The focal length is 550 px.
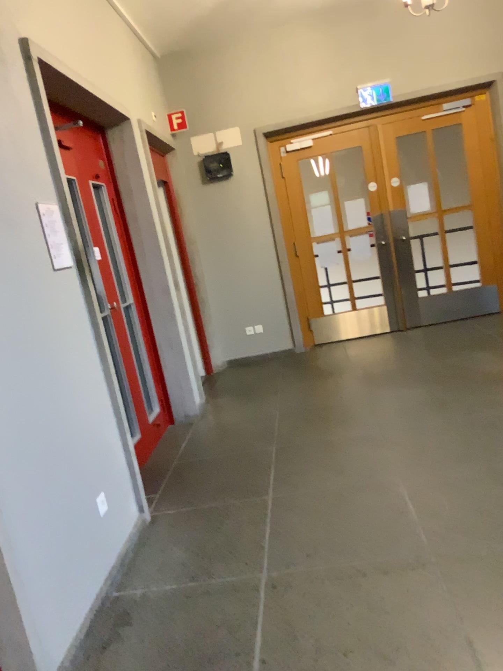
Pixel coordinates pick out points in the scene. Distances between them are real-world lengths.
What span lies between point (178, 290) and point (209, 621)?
2896 millimetres

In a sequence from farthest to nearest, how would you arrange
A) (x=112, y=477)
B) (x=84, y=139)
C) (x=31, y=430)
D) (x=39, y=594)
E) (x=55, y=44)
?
(x=84, y=139)
(x=55, y=44)
(x=112, y=477)
(x=31, y=430)
(x=39, y=594)

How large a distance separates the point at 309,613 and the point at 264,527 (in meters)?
0.69

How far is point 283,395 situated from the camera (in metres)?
4.80

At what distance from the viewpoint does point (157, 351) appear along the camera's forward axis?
4352 millimetres

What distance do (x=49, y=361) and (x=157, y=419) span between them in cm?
207

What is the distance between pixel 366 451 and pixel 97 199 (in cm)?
246

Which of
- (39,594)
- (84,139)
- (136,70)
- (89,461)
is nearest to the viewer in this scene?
(39,594)

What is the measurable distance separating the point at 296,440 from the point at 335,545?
133cm

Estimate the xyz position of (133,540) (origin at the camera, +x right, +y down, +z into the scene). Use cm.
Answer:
(-58, 105, 276)

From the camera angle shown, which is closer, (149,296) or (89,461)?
(89,461)

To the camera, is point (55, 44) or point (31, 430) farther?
point (55, 44)

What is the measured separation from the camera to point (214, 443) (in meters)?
3.99

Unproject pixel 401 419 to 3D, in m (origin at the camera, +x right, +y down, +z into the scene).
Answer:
(1.01, 0.61, 3.70)

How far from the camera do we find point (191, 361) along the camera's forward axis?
467 cm

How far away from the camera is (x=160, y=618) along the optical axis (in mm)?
2168

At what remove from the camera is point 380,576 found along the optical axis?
2.15 meters

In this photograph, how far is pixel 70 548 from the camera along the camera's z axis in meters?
2.13

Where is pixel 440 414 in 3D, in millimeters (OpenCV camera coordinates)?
(1252, 566, 3654)

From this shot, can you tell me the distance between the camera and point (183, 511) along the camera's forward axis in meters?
3.03

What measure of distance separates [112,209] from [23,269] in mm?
1969

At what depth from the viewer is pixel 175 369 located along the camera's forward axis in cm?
446

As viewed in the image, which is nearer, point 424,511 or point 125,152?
point 424,511
